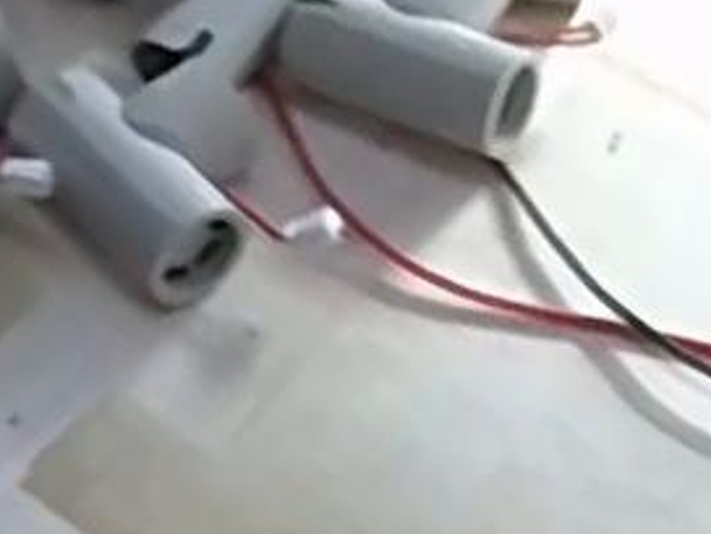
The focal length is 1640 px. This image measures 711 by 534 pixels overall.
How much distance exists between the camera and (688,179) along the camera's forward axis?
491mm

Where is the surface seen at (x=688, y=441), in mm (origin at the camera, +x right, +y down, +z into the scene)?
(88, 46, 432)

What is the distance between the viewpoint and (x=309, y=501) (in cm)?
42.8

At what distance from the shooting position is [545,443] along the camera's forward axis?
1.422ft

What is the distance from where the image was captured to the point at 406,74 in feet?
1.62

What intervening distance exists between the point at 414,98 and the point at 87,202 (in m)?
0.10

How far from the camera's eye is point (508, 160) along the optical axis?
493mm

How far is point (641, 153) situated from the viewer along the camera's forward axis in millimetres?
497

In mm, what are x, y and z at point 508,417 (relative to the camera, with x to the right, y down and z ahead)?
(41, 40, 438)

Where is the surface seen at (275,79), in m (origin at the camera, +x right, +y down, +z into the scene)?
(-0.025, -0.058, 0.512)

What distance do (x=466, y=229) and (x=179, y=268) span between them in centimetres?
8.5

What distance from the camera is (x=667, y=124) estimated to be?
19.69 inches

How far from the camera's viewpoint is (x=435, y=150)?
1.640ft

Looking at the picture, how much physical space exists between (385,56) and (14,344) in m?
0.14

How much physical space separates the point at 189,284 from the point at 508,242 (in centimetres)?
9.3

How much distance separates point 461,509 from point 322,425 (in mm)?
46

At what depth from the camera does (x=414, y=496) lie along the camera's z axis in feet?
1.40
